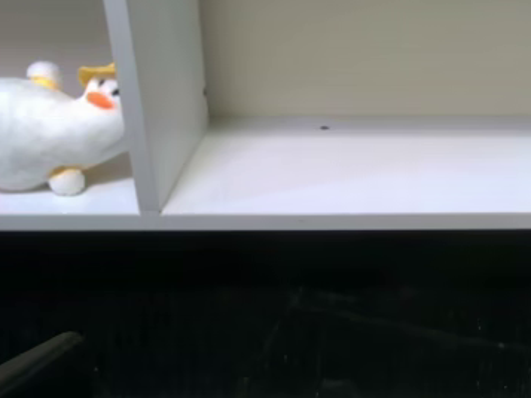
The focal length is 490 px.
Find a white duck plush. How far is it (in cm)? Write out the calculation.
Position in the image: (39, 134)
Edges: (4, 188), (5, 78)
Size in pixels = √((5 - 4)² + (188 - 78)²) = 110 px
Physical size ≈ 7.4 cm
Depth = focal length × physical size / size in pixels = 490 × 7.4 / 110 = 33.0 cm
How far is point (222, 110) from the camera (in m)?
0.486
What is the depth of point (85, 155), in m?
0.330
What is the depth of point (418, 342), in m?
0.337
